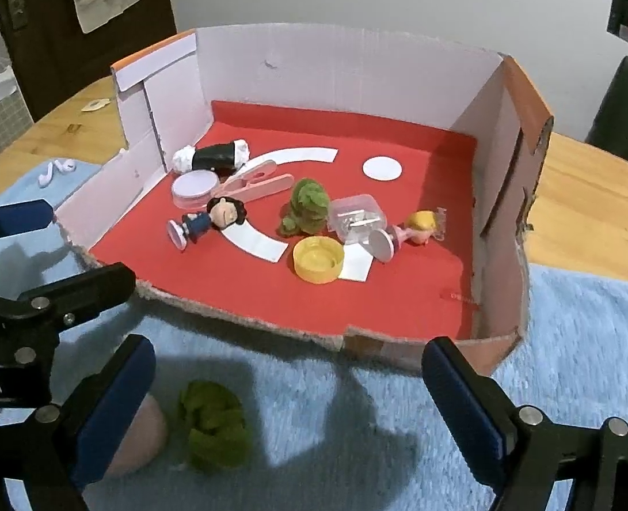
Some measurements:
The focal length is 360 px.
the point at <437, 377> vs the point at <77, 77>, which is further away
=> The point at <77, 77>.
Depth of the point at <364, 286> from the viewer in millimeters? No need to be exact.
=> 206 millimeters.
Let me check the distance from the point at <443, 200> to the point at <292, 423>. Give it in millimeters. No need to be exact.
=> 192 millimeters.
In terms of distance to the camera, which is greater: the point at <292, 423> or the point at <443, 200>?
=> The point at <443, 200>.
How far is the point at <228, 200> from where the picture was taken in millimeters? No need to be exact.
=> 237 millimeters.
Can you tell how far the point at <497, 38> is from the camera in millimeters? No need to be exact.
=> 931 millimeters.
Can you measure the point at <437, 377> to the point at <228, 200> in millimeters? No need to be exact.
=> 181 millimeters.
